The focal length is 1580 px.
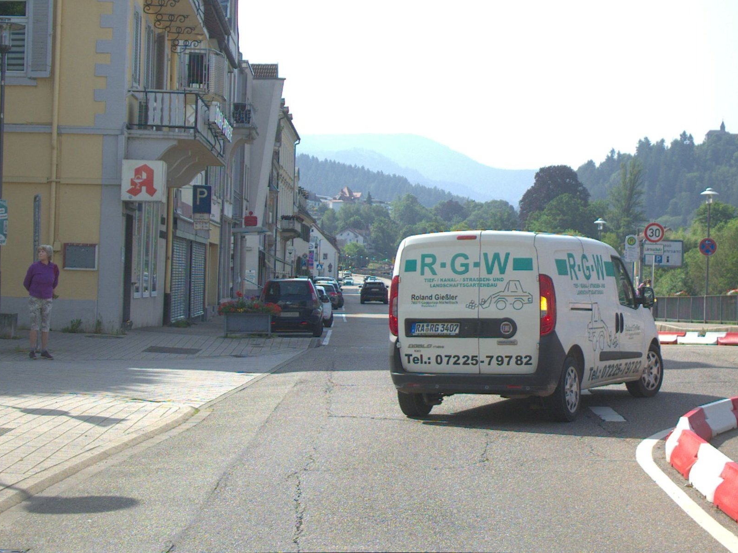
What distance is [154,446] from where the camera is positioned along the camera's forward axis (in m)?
13.5

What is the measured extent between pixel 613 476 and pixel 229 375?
447 inches

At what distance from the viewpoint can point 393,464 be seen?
12061mm

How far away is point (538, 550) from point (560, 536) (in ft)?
1.75

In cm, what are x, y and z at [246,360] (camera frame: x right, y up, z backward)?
(-195, -133, -2523)

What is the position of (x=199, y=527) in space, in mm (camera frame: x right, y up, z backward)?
(-984, -1447, -9165)

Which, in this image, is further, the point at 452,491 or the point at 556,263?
the point at 556,263

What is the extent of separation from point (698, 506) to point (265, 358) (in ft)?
52.6

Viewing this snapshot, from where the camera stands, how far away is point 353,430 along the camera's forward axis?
47.4 feet

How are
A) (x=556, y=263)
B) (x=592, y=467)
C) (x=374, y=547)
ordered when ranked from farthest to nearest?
(x=556, y=263)
(x=592, y=467)
(x=374, y=547)

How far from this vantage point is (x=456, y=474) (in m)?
11.5

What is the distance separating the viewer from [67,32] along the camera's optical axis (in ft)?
103

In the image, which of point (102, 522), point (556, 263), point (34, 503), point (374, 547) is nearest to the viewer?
point (374, 547)

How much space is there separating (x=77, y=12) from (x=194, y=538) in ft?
79.0

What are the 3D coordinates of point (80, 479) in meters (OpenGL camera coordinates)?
(-2.07, -1.45, -11.33)

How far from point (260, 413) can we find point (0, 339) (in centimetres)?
1192

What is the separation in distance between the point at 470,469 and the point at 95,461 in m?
2.89

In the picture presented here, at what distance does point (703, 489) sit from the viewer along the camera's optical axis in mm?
10826

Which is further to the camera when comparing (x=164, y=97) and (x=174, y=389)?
(x=164, y=97)

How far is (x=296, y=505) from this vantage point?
32.9ft

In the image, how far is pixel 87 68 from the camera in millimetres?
31550

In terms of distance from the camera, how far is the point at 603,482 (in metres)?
11.1

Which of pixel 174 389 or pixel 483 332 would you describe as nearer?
pixel 483 332
